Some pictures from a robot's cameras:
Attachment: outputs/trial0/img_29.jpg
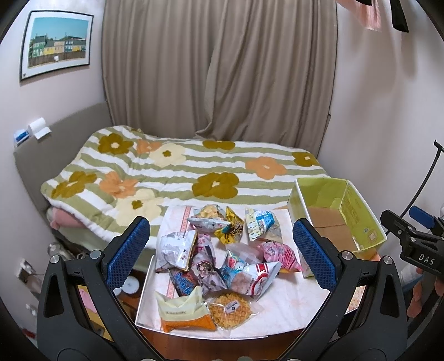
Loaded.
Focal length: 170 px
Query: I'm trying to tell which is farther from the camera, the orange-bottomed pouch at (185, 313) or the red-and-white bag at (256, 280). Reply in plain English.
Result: The red-and-white bag, by depth.
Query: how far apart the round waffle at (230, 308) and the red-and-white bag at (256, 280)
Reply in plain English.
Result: I'd say 89 millimetres.
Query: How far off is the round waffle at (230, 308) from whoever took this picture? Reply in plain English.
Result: 277 millimetres.
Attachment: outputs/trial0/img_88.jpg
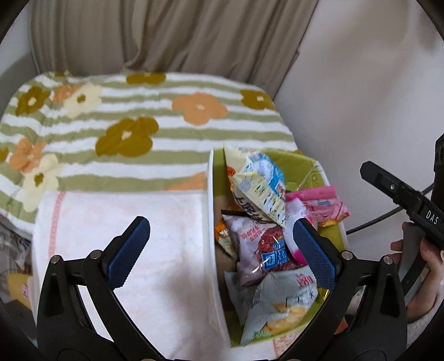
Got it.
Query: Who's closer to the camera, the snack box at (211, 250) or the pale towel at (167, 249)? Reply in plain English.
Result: the snack box
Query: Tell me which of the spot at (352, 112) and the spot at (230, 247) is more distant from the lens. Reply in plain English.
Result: The farther one is the spot at (352, 112).
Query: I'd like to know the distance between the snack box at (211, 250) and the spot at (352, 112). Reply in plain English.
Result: 899 millimetres or so.
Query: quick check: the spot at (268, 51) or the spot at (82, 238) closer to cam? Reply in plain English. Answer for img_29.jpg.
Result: It's the spot at (82, 238).
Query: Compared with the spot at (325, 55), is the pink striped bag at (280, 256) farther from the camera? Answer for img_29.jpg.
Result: No
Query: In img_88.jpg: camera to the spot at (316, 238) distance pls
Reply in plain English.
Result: Looks like 87 millimetres.
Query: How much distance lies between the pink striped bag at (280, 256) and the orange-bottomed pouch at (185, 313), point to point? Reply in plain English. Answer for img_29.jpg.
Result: About 243 millimetres.
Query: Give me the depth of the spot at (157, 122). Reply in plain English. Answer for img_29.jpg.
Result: 1559 millimetres, roughly.
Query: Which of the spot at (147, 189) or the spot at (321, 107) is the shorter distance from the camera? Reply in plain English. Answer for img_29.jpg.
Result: Pretty sure it's the spot at (147, 189).
